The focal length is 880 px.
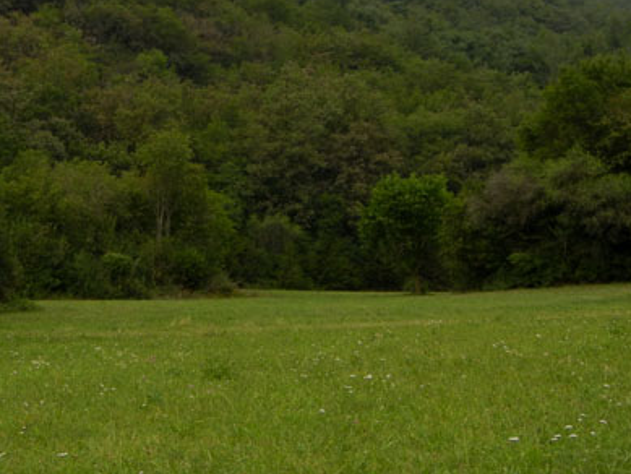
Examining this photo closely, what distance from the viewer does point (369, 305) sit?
40.6 meters

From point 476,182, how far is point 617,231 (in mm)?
21017

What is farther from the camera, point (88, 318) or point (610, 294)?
point (610, 294)

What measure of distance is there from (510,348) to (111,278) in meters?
44.3

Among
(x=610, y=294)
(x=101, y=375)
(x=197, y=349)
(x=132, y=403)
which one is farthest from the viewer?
(x=610, y=294)

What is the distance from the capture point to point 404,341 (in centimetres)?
1680

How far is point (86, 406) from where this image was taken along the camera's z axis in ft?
32.4

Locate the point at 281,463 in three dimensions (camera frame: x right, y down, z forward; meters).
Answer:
(-0.27, 1.71, 6.83)

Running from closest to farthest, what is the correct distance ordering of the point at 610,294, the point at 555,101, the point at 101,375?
the point at 101,375 → the point at 610,294 → the point at 555,101

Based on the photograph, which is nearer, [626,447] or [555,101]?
[626,447]

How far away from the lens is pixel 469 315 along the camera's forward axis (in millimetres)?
29586

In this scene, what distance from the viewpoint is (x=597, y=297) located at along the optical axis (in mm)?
40674

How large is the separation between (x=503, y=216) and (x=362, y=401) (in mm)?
48715

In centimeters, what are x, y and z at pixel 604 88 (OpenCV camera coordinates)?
(1889, -991, 6108)

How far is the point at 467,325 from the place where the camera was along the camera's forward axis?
2207 centimetres

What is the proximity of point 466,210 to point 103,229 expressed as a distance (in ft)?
81.5

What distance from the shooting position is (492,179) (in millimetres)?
57227

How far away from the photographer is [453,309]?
35176 millimetres

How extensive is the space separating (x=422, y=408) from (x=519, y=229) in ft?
164

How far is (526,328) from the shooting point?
1931 cm

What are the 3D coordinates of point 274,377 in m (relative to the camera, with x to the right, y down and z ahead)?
(-0.56, 1.87, 11.98)

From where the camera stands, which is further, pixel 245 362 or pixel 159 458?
pixel 245 362

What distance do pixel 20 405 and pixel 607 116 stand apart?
53.6 metres
